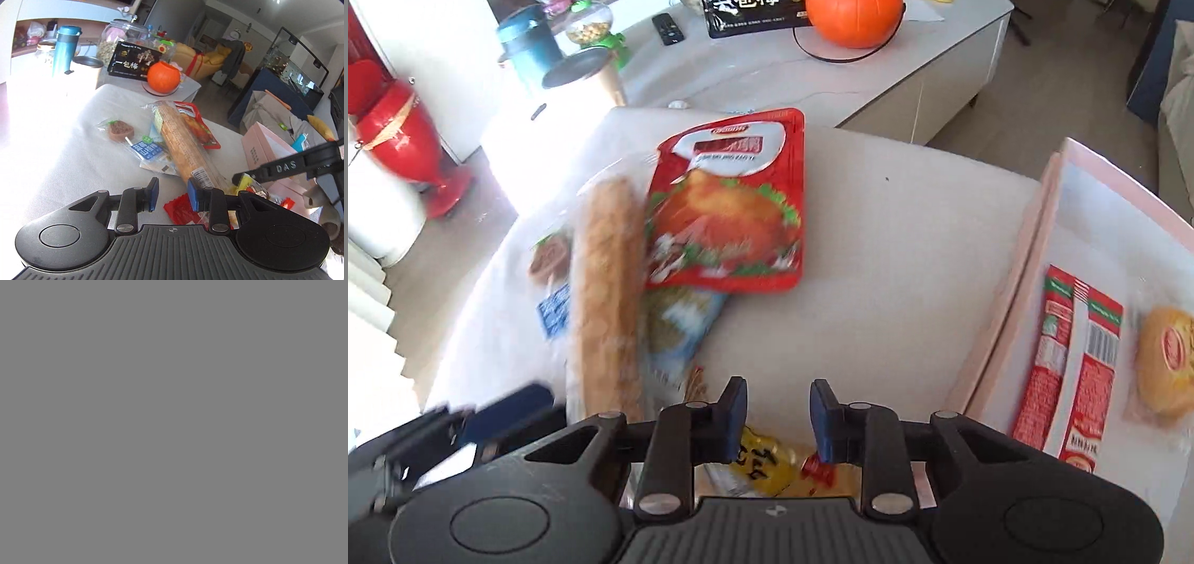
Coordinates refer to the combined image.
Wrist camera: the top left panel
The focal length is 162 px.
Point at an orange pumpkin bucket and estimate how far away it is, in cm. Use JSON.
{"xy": [164, 77], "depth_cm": 65.4}
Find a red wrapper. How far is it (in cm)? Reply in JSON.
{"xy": [181, 211], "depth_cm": 15.0}
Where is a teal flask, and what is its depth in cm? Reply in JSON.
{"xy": [64, 49], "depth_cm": 29.8}
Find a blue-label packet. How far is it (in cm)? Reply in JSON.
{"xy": [148, 150], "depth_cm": 20.0}
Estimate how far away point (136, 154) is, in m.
0.208
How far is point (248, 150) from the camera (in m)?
0.346
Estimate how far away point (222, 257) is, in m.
0.043
